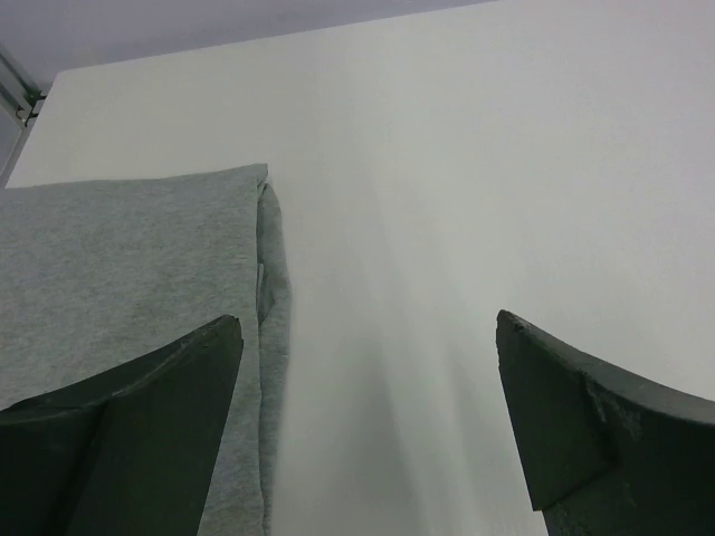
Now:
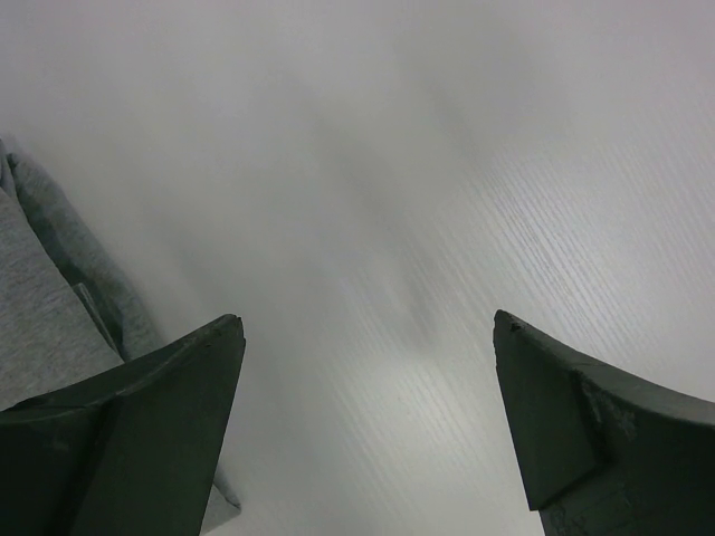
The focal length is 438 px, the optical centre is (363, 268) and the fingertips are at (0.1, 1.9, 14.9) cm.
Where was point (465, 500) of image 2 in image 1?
out of view
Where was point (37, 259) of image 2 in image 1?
[248, 230]
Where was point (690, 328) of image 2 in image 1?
out of view
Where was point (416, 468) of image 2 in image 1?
out of view
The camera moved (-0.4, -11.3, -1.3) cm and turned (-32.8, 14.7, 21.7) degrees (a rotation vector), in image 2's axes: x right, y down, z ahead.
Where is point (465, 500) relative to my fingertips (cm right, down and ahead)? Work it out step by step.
Same point in image 1: out of view, so can't triangulate
Depth by eye ≈ 24.5 cm
Right of the camera ≈ 5.8 cm
Down from the camera ≈ 13.1 cm
Offset = (right, down, depth) - fingertips = (5.8, 13.1, 24.5) - (0.1, 1.9, 14.9) = (5.7, 11.2, 9.6) cm
Between the fingers? no
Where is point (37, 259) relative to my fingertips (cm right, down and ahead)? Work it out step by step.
Same point in image 1: (248, 230)
Lens distortion: small
Corrected for the turn = (248, 230) rotated by (32.8, -14.7, -21.7) degrees = (3, 7)
Parallax in y = 7 - 259 = -252 px
Pixels from centre = 7 - 268 = -261 px
Depth = (focal length * move down - pixels from centre * move ahead) / parallax = (438 * (-11.3) - (-261) * (-1.3)) / (-252) = (-4949.4 - 339.3) / (-252) = -5288.7 / (-252) = 21.0 cm
Right of the camera ≈ -15.9 cm
Down from the camera ≈ -0.4 cm
Offset = (right, down, depth) - fingertips = (-15.9, -0.4, 21.0) - (0.1, 1.9, 14.9) = (-16.0, -2.3, 6.1) cm
Between the fingers? no
